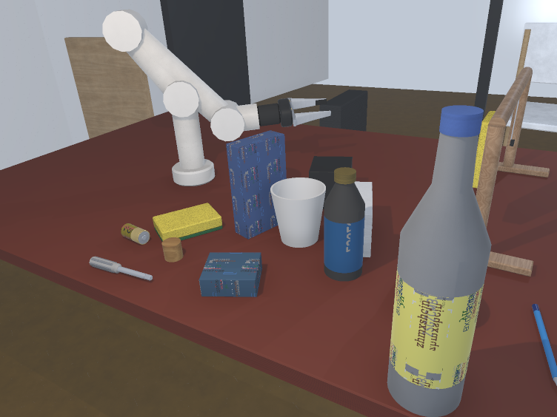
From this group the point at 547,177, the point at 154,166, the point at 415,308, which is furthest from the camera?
the point at 154,166

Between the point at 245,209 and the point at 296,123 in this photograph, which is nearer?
the point at 245,209

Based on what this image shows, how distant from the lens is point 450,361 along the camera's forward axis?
41.1 centimetres

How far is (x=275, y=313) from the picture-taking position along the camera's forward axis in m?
0.598

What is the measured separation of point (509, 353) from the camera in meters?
0.516

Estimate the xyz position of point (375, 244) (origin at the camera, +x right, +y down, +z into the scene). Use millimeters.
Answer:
(162, 60, 744)

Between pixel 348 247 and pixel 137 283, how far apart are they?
325 mm

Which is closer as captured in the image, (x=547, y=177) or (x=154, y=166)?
(x=547, y=177)

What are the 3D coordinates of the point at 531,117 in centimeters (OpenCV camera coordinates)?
(119.6, -42.9, 211.3)

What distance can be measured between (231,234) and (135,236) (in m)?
0.168

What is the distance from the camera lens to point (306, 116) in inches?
38.45

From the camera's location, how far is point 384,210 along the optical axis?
0.853m

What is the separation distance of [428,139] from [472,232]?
917 millimetres

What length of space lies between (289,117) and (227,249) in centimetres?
36.8

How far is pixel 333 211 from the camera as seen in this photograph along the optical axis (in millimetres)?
610

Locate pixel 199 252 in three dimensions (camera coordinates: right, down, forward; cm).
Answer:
(-13.4, 7.5, 74.7)

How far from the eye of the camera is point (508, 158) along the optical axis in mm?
979

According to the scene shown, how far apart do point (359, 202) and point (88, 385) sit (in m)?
1.177

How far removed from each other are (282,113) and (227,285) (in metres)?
0.477

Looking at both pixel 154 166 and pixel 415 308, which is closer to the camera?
pixel 415 308

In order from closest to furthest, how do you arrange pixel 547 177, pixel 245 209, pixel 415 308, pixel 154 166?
pixel 415 308 < pixel 245 209 < pixel 547 177 < pixel 154 166

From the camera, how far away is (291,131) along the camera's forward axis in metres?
1.353

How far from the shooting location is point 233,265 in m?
0.652
